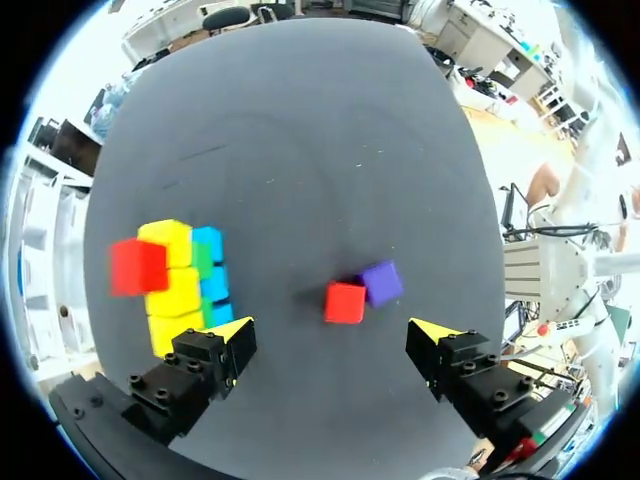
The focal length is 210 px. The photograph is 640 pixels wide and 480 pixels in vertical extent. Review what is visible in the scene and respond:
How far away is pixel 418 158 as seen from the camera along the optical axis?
0.223 metres

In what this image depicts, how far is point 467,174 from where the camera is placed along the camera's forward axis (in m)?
0.227

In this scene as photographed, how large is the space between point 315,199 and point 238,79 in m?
0.241

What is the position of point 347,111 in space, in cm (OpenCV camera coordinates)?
(2.2, -16.6, 22.5)

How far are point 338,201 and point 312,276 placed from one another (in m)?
0.079

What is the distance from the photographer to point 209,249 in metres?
0.164

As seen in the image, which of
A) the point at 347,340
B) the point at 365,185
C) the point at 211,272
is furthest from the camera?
the point at 365,185

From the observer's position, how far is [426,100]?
239 millimetres

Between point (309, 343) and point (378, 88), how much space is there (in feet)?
1.100

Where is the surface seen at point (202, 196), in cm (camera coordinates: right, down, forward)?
(-14.2, -5.4, 20.0)

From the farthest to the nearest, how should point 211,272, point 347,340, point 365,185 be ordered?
point 365,185, point 347,340, point 211,272

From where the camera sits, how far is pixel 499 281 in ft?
0.701

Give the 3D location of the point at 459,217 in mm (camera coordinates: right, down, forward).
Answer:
(156, -33, 218)

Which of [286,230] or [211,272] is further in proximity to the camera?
[286,230]

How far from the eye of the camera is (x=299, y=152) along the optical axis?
0.700ft

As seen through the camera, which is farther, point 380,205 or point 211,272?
point 380,205

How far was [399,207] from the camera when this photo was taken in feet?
0.701

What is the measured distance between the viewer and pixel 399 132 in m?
0.226

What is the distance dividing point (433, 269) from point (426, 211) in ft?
0.212

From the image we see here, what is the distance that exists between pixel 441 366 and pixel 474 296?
19.7cm

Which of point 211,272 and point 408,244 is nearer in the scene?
point 211,272

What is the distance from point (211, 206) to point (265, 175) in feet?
0.224

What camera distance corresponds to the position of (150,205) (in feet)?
0.635
